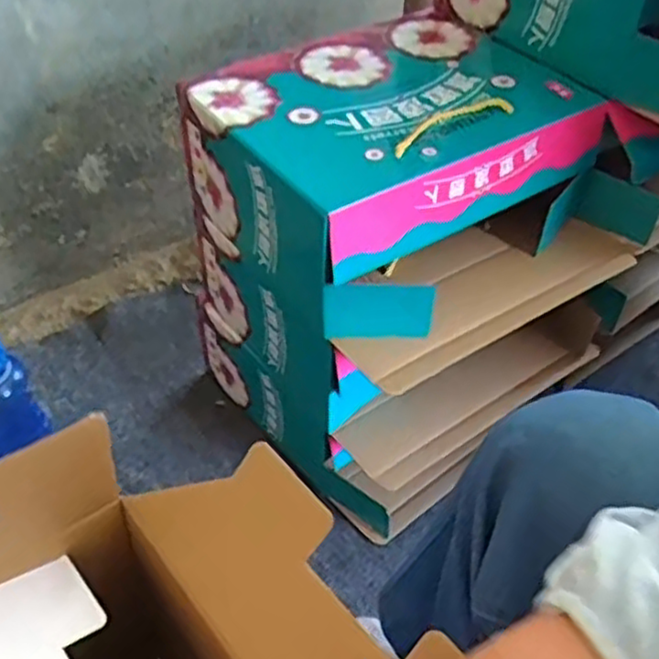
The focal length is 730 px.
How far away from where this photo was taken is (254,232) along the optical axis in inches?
27.12

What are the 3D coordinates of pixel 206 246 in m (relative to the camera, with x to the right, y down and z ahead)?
(-0.137, -0.092, 0.812)

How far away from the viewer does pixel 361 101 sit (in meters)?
0.68

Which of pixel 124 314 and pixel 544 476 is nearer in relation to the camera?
pixel 544 476

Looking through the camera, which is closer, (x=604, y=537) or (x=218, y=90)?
(x=604, y=537)

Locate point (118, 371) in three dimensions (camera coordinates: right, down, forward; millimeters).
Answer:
(-291, 57, 1004)

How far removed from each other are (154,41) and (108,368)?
1.423ft

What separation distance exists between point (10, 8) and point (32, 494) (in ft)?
1.99

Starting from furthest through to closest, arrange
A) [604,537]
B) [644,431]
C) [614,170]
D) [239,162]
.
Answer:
[614,170]
[239,162]
[644,431]
[604,537]

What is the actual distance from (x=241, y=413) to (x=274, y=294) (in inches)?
11.38

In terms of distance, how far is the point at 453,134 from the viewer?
0.66 metres

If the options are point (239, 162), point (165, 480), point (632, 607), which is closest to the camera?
point (632, 607)

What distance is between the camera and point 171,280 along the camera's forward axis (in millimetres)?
1115

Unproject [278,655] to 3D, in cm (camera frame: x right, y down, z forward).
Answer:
(-2.8, 17.7, 39.4)

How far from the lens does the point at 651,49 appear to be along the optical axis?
66.5 cm

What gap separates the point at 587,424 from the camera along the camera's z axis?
1.172 feet

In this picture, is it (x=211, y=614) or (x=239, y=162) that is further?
(x=239, y=162)

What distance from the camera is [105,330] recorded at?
1040 mm

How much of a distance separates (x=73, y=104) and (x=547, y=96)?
0.57 m

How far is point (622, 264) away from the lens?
73.9 centimetres

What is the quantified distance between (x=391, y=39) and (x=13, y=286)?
61.1 centimetres

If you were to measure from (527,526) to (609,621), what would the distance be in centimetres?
9.8

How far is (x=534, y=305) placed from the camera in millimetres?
682
